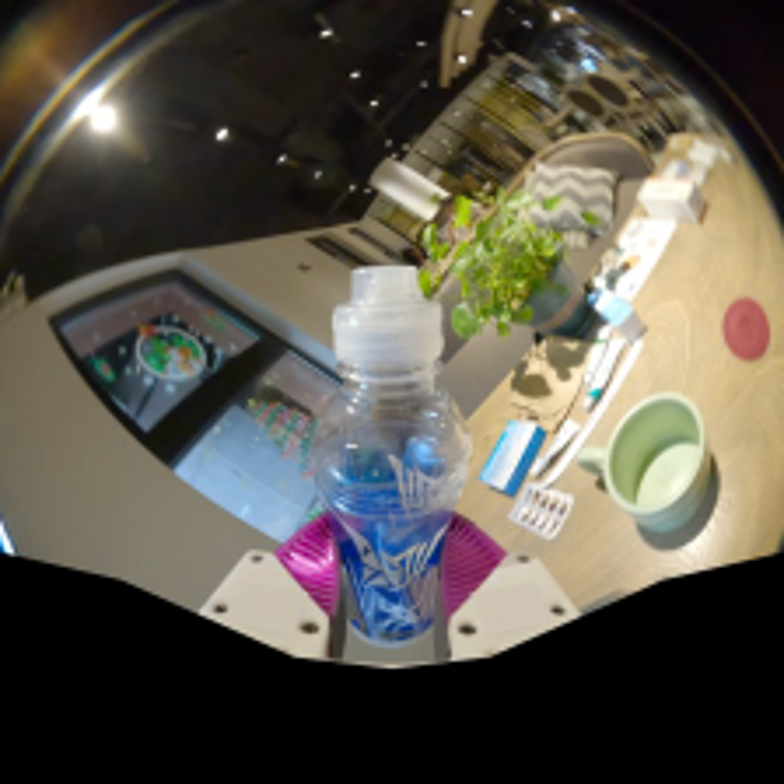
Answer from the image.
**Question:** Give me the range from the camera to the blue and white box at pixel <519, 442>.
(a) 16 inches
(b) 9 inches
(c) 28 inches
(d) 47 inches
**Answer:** (a) 16 inches

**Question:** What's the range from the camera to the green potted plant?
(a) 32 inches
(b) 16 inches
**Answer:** (b) 16 inches

